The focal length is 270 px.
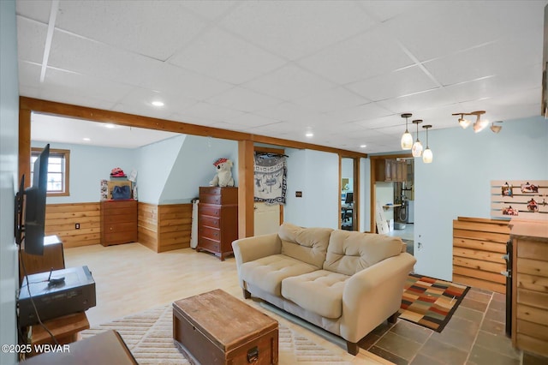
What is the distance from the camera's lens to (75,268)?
7.09 ft

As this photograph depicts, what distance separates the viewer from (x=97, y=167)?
20.4 ft

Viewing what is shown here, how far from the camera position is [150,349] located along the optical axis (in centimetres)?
230

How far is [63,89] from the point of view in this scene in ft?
7.90

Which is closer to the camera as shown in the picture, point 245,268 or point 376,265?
point 376,265

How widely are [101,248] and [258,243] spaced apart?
4.28m

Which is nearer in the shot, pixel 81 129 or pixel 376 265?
pixel 376 265

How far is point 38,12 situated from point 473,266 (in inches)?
201

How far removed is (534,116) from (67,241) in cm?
838

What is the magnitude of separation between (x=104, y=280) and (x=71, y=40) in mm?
3494

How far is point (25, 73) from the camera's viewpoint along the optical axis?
204cm

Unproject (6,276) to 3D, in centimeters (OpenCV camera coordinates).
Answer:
(-104, 37, 104)

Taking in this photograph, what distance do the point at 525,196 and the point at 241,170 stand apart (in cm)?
394

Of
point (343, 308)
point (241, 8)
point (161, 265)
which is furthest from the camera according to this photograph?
point (161, 265)

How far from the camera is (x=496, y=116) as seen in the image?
11.0 feet

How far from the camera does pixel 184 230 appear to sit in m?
5.87

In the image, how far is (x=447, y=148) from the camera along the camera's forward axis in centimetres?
406

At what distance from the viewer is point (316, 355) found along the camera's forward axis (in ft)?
7.37

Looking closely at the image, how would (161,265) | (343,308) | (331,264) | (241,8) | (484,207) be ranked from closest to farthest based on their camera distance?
(241,8), (343,308), (331,264), (484,207), (161,265)

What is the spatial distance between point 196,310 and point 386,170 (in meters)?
6.48

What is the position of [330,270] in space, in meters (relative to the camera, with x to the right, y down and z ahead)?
(0.65, 1.00, 3.04)

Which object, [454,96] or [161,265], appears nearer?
[454,96]

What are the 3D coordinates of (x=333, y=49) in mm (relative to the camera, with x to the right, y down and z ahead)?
(375, -840, 1685)
